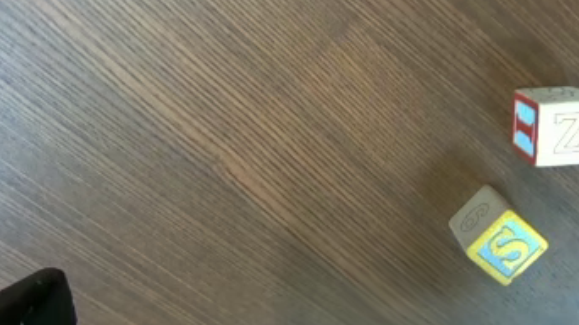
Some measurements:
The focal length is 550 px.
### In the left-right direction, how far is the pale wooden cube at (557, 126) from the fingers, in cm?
Should be 9.5 centimeters right.

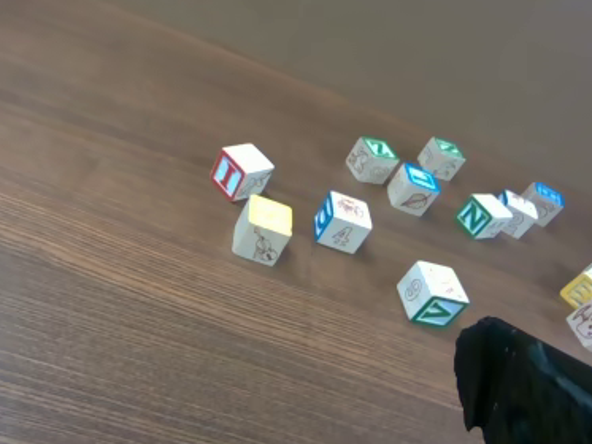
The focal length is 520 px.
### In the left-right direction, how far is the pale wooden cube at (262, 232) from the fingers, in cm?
Should be 2.4 centimeters right.

